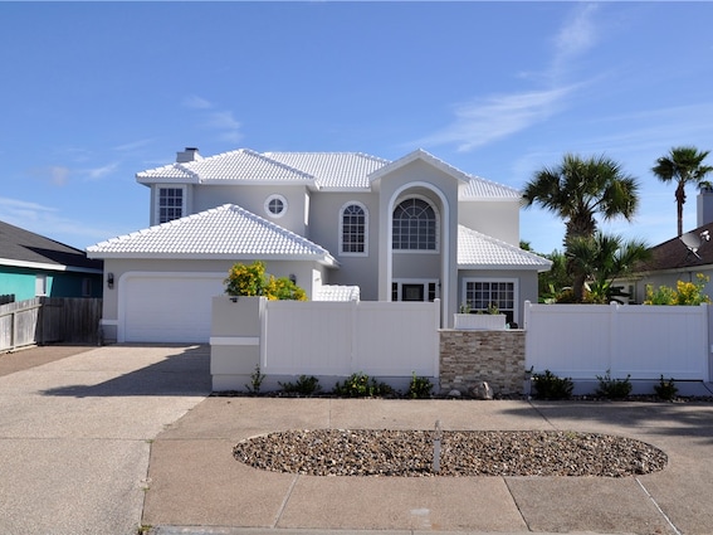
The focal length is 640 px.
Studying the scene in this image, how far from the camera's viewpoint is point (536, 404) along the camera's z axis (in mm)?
11452

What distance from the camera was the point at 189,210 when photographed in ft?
79.4

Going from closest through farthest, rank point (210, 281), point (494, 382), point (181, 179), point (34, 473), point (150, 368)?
point (34, 473) < point (494, 382) < point (150, 368) < point (210, 281) < point (181, 179)

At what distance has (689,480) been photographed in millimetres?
6999

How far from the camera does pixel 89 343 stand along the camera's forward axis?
67.7ft

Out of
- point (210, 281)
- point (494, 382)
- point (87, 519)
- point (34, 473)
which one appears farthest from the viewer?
point (210, 281)

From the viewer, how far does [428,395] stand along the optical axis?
1210cm

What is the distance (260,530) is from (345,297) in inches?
567

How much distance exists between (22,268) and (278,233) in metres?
9.19

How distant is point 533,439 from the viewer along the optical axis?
342 inches

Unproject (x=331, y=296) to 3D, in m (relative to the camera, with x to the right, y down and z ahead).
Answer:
(-0.79, 0.92, 20.15)

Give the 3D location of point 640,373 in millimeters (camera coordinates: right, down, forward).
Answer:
(5561, 2067, 12322)

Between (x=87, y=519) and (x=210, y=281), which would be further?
(x=210, y=281)

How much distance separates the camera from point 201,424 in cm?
956

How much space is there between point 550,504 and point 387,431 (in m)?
3.29

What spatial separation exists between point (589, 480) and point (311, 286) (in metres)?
13.8

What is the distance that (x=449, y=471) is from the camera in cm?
729

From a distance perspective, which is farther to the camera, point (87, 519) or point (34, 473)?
point (34, 473)

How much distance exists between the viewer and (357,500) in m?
6.39

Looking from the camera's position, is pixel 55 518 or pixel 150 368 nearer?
pixel 55 518

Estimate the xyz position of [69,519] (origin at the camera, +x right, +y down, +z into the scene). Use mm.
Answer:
(-2623, 2302, 5882)

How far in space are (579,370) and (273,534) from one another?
332 inches

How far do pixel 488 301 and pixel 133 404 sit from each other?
48.1 ft
